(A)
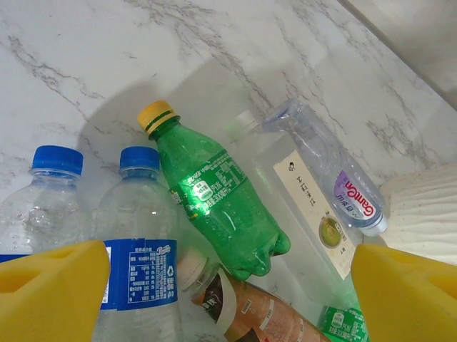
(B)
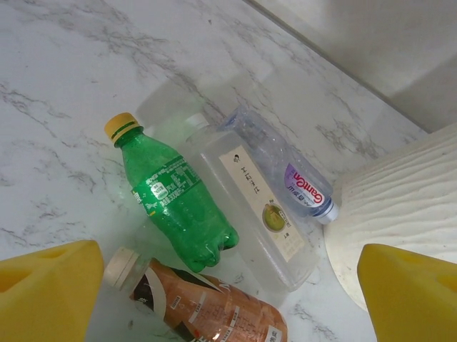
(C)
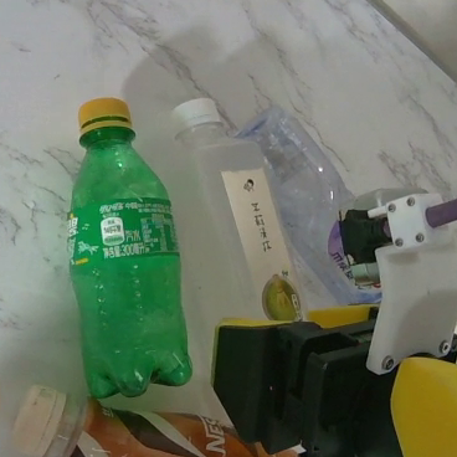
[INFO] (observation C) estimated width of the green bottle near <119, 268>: 5.6 cm
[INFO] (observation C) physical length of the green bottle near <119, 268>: 16.0 cm
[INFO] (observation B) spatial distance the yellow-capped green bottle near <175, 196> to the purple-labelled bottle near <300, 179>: 15.6 cm
